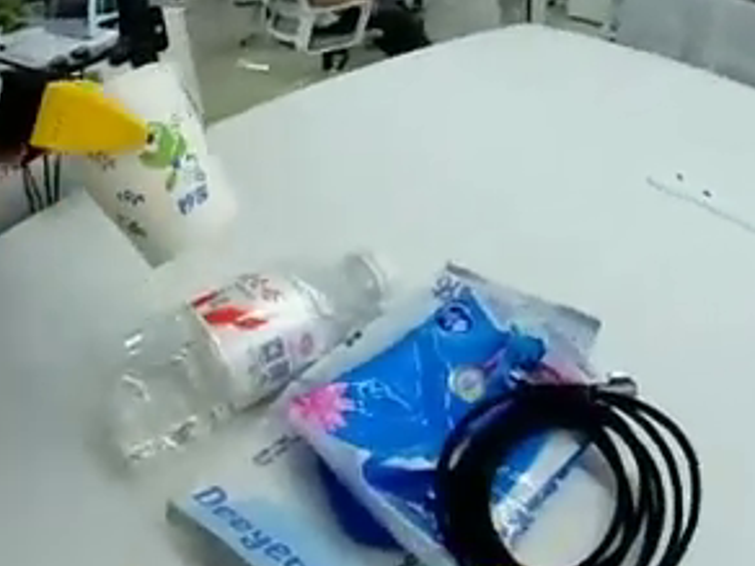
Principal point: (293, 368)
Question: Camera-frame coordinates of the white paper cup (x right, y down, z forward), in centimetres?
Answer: (-6.1, -6.5, 21.9)

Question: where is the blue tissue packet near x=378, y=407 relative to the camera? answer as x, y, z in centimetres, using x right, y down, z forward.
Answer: (3.1, 2.8, 25.0)

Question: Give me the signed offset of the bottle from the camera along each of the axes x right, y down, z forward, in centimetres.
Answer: (-4.3, 0.4, 24.8)

